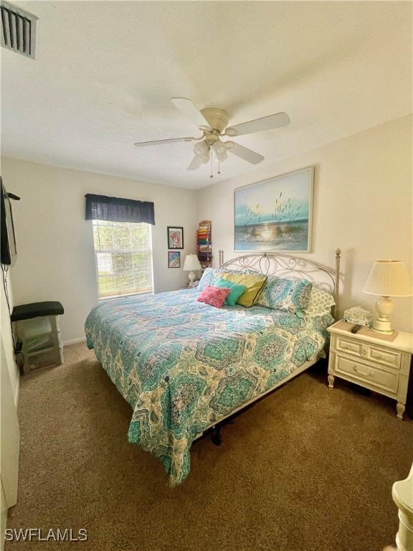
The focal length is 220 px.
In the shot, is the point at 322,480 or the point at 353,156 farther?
the point at 353,156

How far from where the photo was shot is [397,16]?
1.07m

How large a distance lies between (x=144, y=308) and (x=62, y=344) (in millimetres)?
1527

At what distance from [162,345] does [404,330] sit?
88.7 inches

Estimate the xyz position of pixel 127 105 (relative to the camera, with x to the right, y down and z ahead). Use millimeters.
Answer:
(-628, -1356, 1732)

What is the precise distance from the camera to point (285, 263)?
2.99m

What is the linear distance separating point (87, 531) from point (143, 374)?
748 millimetres

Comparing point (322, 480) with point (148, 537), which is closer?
point (148, 537)

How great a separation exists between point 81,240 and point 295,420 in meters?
3.45

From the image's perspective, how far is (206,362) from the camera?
146 centimetres

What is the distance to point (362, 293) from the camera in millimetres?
2285

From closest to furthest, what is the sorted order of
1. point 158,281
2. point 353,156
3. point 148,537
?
point 148,537 < point 353,156 < point 158,281

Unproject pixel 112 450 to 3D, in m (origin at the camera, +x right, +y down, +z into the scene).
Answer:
(-0.67, 1.25, 1.55)

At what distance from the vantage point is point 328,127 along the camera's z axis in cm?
208

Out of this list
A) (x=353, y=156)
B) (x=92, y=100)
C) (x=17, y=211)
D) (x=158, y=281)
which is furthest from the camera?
(x=158, y=281)

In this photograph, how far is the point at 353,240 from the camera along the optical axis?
2316mm

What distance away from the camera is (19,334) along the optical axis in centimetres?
244

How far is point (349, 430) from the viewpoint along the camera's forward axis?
5.51 ft

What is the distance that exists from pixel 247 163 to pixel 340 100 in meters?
1.39

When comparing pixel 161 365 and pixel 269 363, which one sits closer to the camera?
pixel 161 365

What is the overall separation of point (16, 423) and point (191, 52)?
2.69 m

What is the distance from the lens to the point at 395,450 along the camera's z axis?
1.50 m

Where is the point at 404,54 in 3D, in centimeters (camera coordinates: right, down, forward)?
(119, -132, 130)
